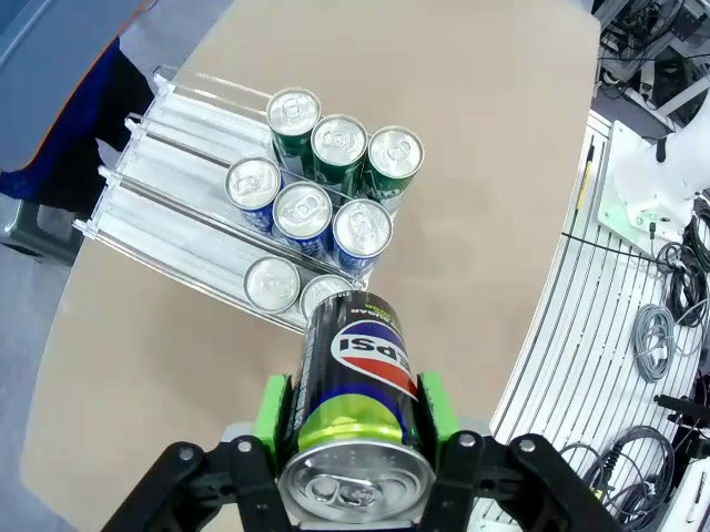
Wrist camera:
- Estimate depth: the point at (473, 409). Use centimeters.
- about 46.9 cm
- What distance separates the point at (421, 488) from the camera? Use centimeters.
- about 10.5 cm
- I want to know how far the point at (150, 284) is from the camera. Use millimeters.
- about 461 mm
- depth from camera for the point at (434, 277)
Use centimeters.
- about 48.5 cm
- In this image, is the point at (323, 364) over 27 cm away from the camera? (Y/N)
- N
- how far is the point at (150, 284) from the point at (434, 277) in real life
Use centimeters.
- about 35.8 cm
